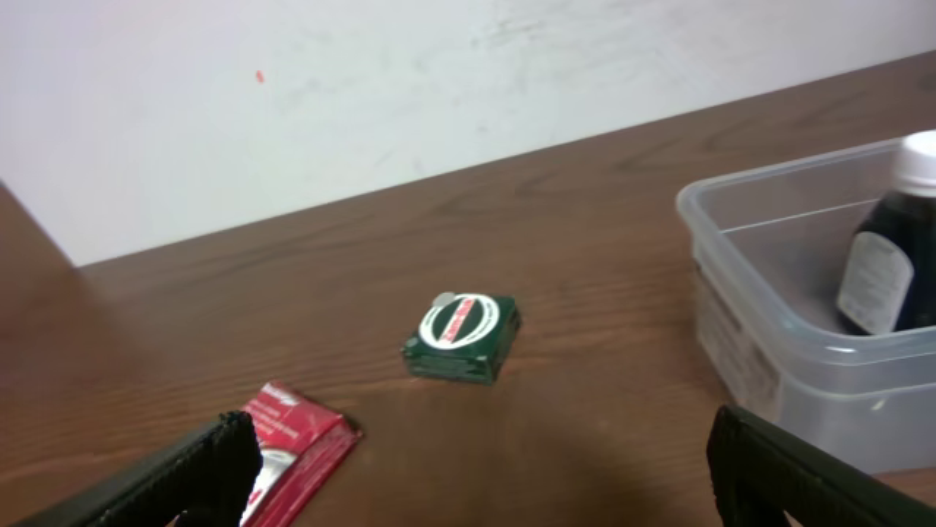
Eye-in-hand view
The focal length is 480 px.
Q: How is the dark bottle positioned relative to the gripper's fingertips? Answer with x, y, z in inches, where the camera axes are x right, y up, z backward.
A: (8.4, 0.6, -5.7)
